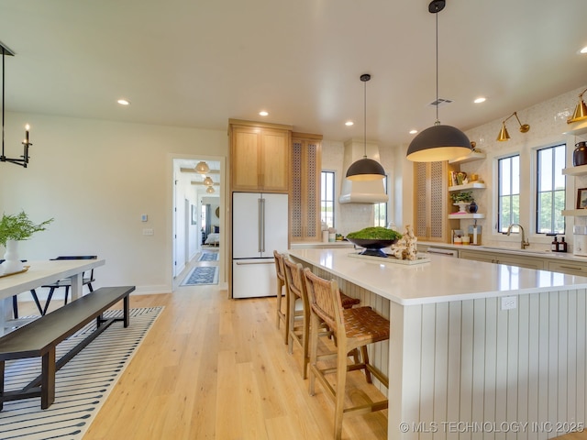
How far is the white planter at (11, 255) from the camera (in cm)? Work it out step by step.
Edge pixels: (11, 239), (11, 273)
Physical size ≈ 30.0 cm
Size in pixels = 273 - 239 = 34 px
Focal length ≈ 260 px
Distance = focal length · physical size / size in pixels = 260 · 30.0 / 34 = 229.4 cm
